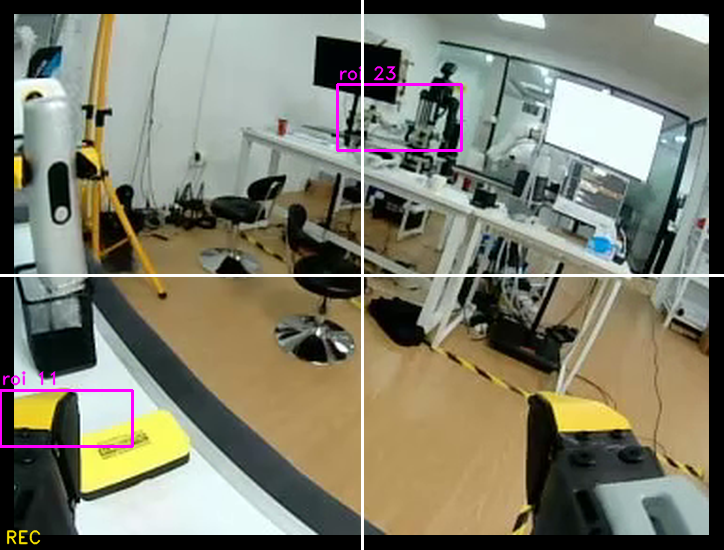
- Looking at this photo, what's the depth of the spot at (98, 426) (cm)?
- 29cm.
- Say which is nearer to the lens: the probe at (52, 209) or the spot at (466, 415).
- The probe at (52, 209).
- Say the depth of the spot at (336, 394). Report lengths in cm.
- 156cm.
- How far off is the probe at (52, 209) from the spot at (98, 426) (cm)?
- 20cm.
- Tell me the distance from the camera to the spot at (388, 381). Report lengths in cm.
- 172cm.
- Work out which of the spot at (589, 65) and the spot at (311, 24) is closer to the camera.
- The spot at (311, 24).
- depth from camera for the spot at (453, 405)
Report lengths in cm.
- 166cm.
